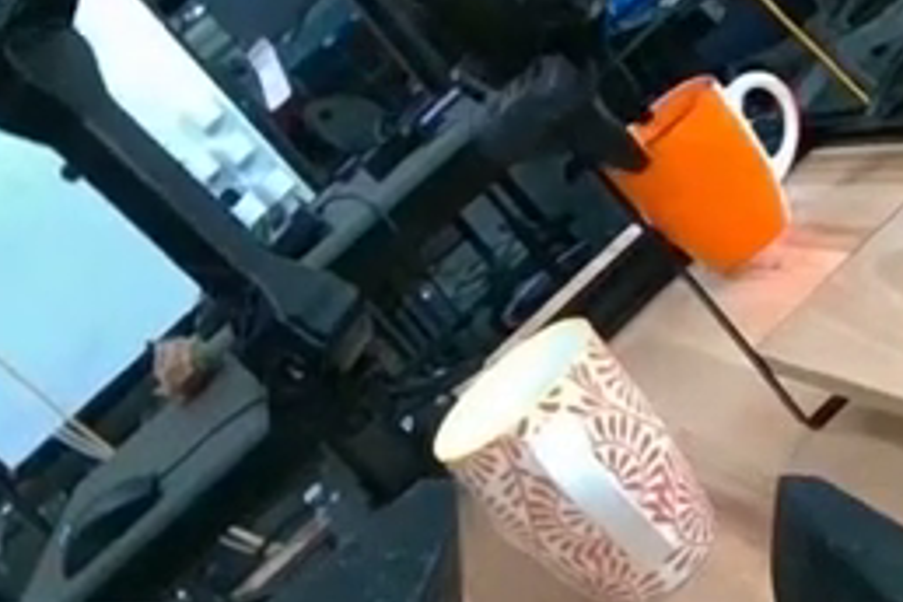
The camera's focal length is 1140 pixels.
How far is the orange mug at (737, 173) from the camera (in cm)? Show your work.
Real size ≈ 10.9 cm
Edges: (661, 98), (785, 221)
Size in the image = √((785 − 661)² + (221 − 98)²) = 175 px
Distance = focal length × real size ÷ size in the image = 1140 × 10.9 ÷ 175 = 71.0 cm
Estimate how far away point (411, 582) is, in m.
0.08
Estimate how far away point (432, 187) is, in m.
1.11
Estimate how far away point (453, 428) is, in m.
0.49
